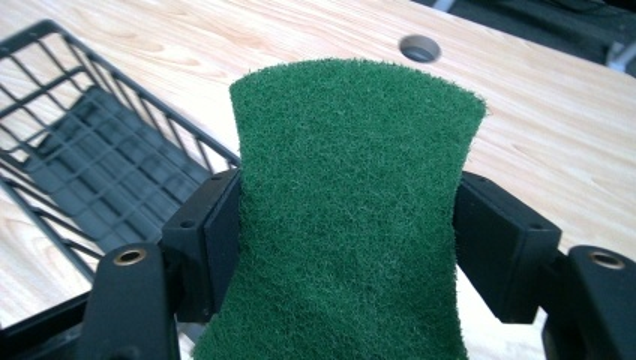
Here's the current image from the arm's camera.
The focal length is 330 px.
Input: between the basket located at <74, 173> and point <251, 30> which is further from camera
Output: Point <251, 30>
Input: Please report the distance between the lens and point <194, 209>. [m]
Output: 0.074 m
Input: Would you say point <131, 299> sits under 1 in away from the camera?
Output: No
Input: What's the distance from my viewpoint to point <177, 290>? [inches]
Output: 2.6 in
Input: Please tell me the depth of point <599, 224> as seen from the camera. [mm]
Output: 287 mm
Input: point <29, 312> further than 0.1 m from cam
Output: Yes
